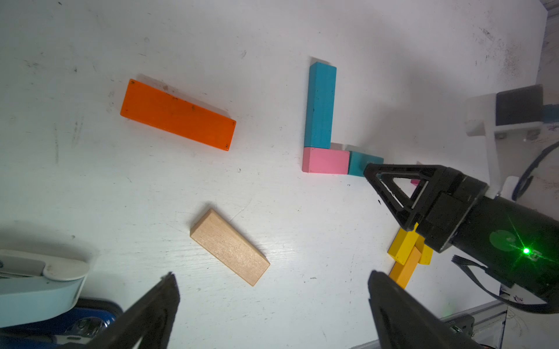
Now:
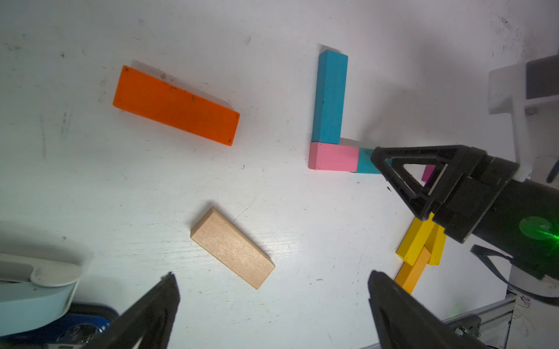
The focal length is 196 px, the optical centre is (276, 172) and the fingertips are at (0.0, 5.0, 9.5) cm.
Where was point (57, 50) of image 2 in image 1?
[70, 65]
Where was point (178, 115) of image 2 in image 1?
[179, 123]
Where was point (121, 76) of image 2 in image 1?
[128, 89]
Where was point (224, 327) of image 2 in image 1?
[222, 323]
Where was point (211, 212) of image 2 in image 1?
[209, 213]
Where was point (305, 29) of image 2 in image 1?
[296, 43]
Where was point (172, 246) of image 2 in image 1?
[173, 245]
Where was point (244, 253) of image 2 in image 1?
[240, 251]
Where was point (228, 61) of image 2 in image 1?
[225, 73]
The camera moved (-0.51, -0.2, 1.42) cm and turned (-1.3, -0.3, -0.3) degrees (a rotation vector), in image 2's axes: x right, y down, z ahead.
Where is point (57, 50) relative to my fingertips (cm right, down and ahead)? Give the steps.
Match in image 1: (70, 65)
Lens distortion: small, but non-square pixels can throw off triangulation
Depth by eye: about 13.6 cm
Right of the camera: about -15.3 cm
Down from the camera: about -8.0 cm
From the fingertips = (right, down, depth) - fingertips = (-15.3, -8.0, 13.6) - (0.0, 5.0, 9.5) = (-15.3, -13.0, 4.1) cm
Between the fingers? no
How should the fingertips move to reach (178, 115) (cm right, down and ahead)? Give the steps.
Match in image 1: (179, 123)
Lens distortion: small
With the camera's turn undone = (179, 123) rotated by (1.3, 0.3, 0.3) degrees = (180, 118)
Parallax in y = 118 - 115 = 3 px, too small to triangulate
Depth by eye: about 15.8 cm
Right of the camera: about -7.9 cm
Down from the camera: about -4.3 cm
From the fingertips = (right, down, depth) - fingertips = (-7.9, -4.3, 15.8) - (0.0, 5.0, 9.5) = (-7.9, -9.3, 6.3) cm
Between the fingers? no
